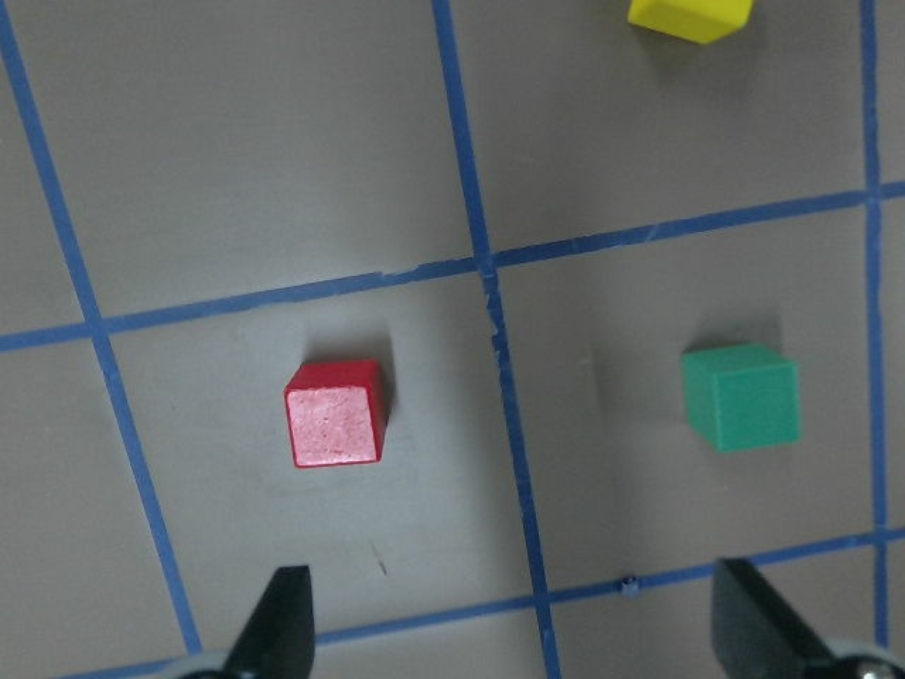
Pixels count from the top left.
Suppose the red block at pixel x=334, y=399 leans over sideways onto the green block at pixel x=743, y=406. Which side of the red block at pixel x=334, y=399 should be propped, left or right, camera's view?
right
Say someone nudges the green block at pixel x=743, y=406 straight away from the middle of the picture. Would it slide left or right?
right
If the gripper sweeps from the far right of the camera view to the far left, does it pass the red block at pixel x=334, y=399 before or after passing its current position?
after
